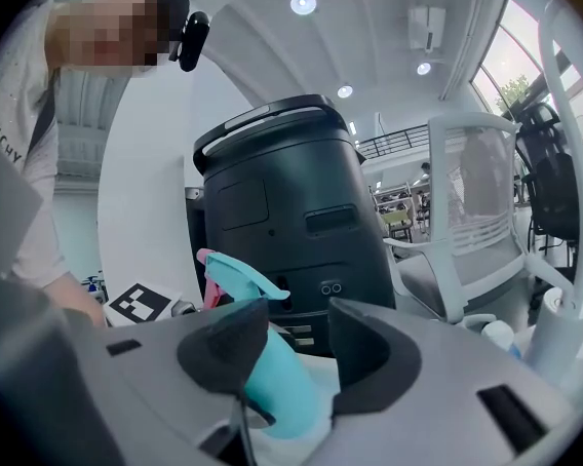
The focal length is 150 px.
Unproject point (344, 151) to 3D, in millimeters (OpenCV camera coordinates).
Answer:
(139, -216, 365)

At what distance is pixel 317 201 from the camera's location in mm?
356

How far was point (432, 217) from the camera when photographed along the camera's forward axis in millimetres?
326

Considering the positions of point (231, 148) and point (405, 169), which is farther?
point (405, 169)

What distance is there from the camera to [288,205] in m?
0.369

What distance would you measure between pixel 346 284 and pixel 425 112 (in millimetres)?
6688

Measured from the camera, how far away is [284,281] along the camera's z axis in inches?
14.83

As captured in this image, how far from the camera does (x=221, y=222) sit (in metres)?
0.429

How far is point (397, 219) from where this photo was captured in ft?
10.376

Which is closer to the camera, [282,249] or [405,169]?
[282,249]

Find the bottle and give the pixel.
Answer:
[278,394]

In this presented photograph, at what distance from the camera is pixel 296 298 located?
370 millimetres

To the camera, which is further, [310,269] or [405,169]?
[405,169]

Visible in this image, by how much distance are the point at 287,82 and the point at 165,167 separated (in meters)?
5.595

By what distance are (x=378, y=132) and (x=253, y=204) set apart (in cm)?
670.1

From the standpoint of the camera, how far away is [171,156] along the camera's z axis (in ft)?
1.233

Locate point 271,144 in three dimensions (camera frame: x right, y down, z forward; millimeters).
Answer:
(-56, -240, 381)

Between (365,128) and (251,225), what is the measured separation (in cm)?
660.0
